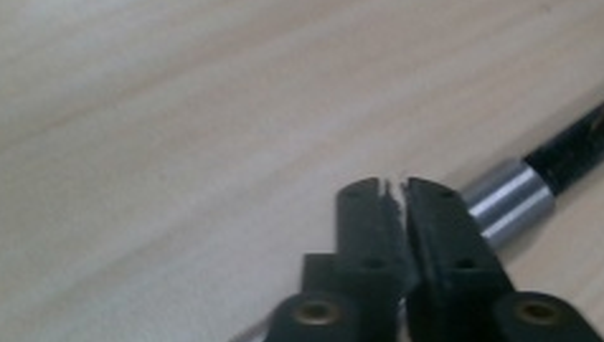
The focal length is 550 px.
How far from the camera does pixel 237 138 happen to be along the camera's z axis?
0.559ft

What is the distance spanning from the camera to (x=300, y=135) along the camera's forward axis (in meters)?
0.175

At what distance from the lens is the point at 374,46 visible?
200 millimetres

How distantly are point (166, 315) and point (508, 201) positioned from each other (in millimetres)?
102

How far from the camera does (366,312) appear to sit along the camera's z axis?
7.5cm

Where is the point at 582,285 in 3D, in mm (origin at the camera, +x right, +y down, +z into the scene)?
(87, 35, 163)

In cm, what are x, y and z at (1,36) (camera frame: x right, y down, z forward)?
(-9.1, -4.1, 17.5)

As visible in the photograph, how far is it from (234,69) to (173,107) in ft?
0.082

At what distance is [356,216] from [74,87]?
4.54 inches

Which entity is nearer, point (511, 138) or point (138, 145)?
point (138, 145)

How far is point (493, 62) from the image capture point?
0.207 meters

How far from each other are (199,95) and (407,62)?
0.076m

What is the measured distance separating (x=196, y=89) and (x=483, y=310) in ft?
0.419

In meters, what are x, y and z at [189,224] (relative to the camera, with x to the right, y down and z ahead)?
(-0.031, 0.015, 0.153)

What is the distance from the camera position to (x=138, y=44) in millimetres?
183

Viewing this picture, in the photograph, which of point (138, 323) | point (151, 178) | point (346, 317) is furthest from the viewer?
point (151, 178)

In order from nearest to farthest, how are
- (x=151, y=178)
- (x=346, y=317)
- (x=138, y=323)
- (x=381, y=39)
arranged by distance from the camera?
1. (x=346, y=317)
2. (x=138, y=323)
3. (x=151, y=178)
4. (x=381, y=39)

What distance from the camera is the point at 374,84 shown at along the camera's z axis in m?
0.191

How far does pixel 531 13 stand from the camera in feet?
0.742

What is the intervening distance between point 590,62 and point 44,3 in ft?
0.664

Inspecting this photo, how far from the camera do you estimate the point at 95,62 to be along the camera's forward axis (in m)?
0.176

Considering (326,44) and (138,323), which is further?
(326,44)
